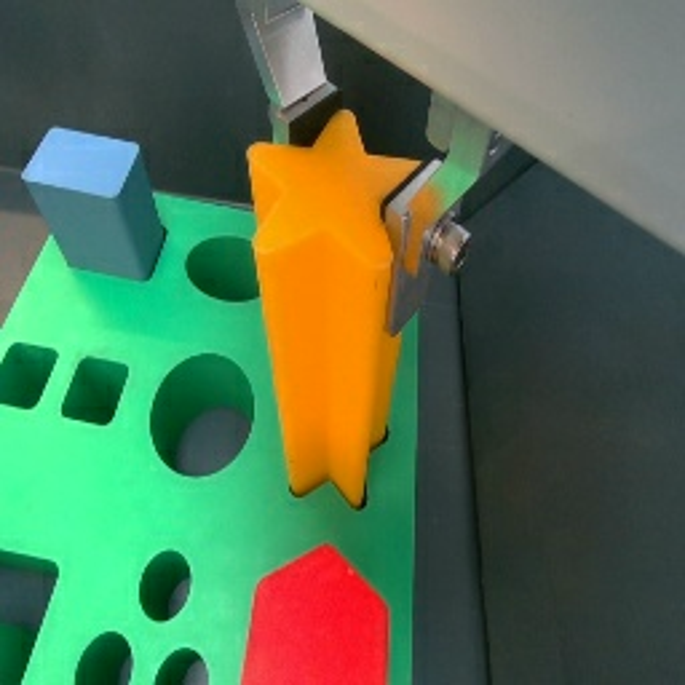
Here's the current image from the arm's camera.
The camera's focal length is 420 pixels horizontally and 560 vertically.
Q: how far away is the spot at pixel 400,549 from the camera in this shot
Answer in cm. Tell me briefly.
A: It's roughly 19.7 centimeters from the lens.
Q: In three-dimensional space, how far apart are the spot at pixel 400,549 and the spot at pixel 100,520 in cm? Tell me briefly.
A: 14.0 centimeters or so.
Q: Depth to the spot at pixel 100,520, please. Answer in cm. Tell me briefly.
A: Maybe 19.1 centimeters.
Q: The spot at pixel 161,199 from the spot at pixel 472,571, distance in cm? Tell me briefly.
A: Straight line: 26.7 centimeters.
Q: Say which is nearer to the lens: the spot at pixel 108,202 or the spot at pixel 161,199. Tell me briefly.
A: The spot at pixel 108,202 sits closer.
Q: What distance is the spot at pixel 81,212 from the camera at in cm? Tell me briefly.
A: Maybe 21.8 centimeters.
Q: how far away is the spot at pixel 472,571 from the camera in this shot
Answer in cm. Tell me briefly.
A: Roughly 24.2 centimeters.
